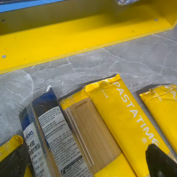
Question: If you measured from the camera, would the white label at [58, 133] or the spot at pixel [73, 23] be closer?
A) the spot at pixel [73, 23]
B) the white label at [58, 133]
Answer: B) the white label at [58, 133]

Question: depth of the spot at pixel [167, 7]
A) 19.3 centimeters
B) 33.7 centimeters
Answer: B) 33.7 centimeters

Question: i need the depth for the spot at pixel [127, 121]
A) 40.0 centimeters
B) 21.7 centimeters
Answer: B) 21.7 centimeters

